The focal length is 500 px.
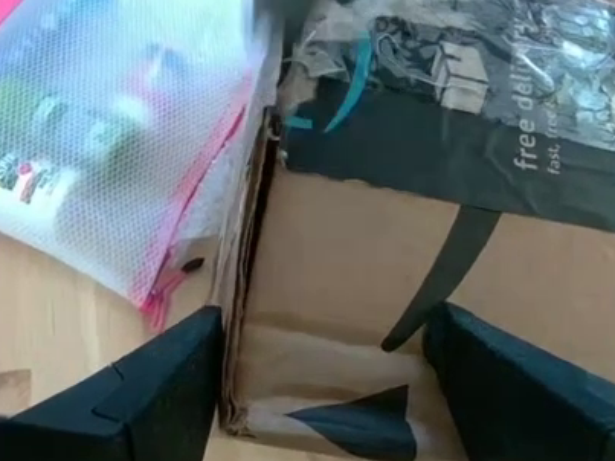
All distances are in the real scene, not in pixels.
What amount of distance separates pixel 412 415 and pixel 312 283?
33 millimetres

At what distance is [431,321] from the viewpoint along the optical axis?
105 mm

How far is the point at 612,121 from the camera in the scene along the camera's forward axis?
130mm

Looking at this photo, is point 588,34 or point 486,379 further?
point 588,34

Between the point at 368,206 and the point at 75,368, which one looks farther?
the point at 75,368

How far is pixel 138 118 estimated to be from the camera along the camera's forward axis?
357mm

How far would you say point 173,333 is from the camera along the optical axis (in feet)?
0.28

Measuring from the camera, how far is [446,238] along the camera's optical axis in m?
0.11

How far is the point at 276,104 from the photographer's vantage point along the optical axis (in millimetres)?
111

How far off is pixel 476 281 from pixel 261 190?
0.05m

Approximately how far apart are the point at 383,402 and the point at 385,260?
29 millimetres

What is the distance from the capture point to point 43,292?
32.2 cm

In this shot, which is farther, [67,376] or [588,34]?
[67,376]

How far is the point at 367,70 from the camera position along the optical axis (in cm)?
12.0

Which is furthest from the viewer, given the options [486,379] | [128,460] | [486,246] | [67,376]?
[67,376]

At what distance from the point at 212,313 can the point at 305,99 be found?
5.2 cm

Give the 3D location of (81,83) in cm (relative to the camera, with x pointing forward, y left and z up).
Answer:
(35.7, 16.6, 10.8)

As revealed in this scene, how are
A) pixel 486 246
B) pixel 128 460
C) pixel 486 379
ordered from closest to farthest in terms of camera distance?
pixel 128 460, pixel 486 379, pixel 486 246

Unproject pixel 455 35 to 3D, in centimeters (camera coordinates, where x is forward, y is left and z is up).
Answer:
(12.8, -3.7, 4.9)

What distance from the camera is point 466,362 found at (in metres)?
0.09

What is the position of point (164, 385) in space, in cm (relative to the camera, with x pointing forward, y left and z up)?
(6.8, 2.0, -2.2)

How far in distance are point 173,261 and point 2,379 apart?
0.428 feet

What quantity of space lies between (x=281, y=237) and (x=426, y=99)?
50 millimetres
